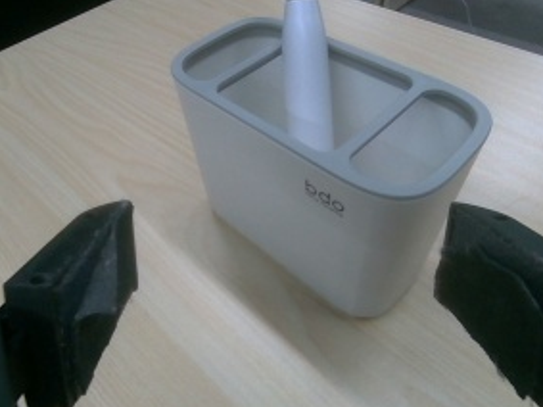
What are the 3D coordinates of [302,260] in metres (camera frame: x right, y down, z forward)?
(0.017, 0.031, 0.231)

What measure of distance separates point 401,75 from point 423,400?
0.160m

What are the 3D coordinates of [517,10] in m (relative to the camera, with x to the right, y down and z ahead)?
(0.867, -0.683, 1.504)

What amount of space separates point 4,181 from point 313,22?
0.899 ft

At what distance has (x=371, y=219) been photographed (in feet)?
0.540

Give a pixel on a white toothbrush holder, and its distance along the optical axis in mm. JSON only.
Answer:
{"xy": [327, 191], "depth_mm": 168}

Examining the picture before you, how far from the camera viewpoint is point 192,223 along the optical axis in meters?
0.289

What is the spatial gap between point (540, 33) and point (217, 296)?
1.596 meters

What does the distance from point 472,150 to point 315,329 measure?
0.129 metres

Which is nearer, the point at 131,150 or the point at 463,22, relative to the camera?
the point at 131,150

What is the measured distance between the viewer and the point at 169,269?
0.873ft

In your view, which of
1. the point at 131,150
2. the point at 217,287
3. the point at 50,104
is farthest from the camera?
the point at 50,104

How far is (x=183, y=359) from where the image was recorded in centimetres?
22.9

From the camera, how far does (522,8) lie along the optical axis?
4.948ft

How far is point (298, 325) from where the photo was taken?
24.0 cm

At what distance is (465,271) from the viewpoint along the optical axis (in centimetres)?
9.2

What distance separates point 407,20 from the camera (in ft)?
1.477

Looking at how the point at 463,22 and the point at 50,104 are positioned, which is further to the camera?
the point at 463,22
